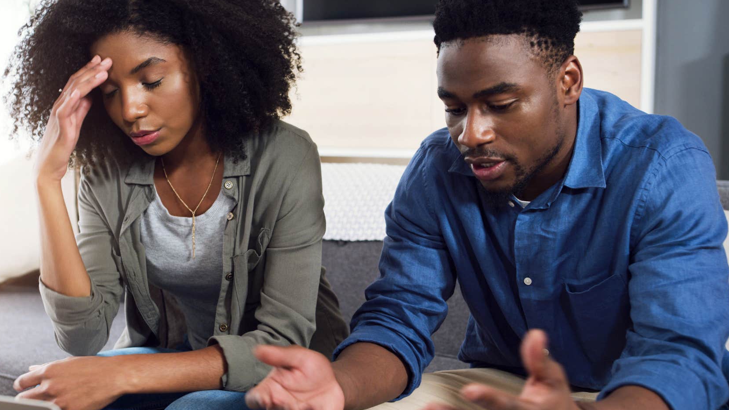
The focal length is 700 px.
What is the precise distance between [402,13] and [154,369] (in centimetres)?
224

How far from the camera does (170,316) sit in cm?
132

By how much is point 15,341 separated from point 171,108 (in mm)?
829

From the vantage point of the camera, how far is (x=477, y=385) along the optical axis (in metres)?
0.61

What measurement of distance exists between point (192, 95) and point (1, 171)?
1.21 metres

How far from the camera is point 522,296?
104 cm

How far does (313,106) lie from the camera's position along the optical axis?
2.94 m

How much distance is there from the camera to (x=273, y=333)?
3.58ft

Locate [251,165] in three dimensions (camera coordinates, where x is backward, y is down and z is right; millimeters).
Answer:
(-1213, -67, -194)

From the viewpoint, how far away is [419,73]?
2.75 meters

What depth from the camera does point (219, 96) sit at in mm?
1186

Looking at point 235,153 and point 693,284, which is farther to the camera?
point 235,153

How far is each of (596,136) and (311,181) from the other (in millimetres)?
468

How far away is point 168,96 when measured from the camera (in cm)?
114

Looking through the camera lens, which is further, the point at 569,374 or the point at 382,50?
the point at 382,50

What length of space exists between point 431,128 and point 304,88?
579 millimetres

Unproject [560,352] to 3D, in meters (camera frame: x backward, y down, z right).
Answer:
(-1.06, 0.22, 0.29)

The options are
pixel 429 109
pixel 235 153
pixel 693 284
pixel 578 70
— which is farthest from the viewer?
pixel 429 109

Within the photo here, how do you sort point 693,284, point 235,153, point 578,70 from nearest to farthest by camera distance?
1. point 693,284
2. point 578,70
3. point 235,153

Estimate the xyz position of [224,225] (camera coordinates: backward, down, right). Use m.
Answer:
(-1.19, 0.03, -0.24)

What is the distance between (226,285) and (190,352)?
0.16 meters

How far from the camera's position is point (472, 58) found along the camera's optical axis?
0.94 metres
